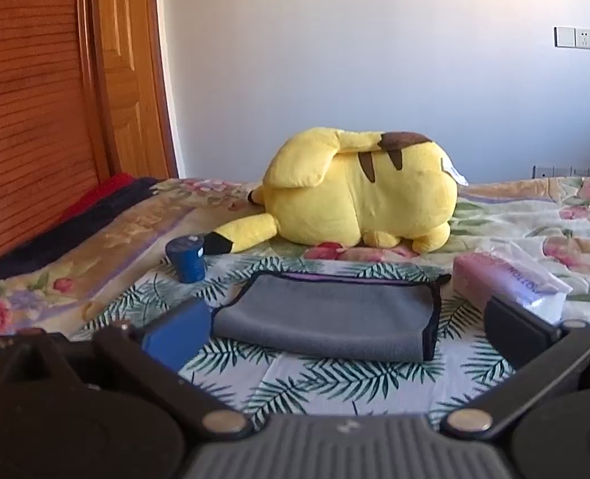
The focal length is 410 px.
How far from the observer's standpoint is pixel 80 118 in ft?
3.06

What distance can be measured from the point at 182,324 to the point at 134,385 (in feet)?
0.13

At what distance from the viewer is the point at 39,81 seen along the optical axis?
790mm

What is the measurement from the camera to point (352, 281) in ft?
2.02

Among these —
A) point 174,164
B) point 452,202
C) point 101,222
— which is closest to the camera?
point 452,202

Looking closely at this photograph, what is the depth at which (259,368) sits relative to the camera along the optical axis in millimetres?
472

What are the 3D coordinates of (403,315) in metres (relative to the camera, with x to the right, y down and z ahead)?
(0.136, 0.099, 0.516)

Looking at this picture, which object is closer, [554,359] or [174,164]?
[554,359]

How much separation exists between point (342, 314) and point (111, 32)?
163.2cm

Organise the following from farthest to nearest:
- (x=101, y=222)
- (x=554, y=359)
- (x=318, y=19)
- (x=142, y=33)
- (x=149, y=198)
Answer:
(x=142, y=33), (x=318, y=19), (x=149, y=198), (x=101, y=222), (x=554, y=359)

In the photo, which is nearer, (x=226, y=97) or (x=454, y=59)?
(x=454, y=59)

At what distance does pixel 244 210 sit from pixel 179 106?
1.22 metres

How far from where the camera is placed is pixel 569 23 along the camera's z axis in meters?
1.18

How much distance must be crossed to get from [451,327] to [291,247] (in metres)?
0.37

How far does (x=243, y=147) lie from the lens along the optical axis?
1935 millimetres

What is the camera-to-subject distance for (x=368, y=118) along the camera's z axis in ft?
5.44

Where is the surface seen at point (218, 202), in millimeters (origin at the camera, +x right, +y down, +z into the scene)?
(-193, -89, 1032)

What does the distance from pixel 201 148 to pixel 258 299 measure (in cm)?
158.7

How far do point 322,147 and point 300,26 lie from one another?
1.10 metres

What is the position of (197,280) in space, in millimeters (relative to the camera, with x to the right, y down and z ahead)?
(-161, 69, 677)

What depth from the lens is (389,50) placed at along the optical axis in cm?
150.4

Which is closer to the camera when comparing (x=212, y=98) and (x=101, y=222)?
(x=101, y=222)

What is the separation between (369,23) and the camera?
1.48 meters
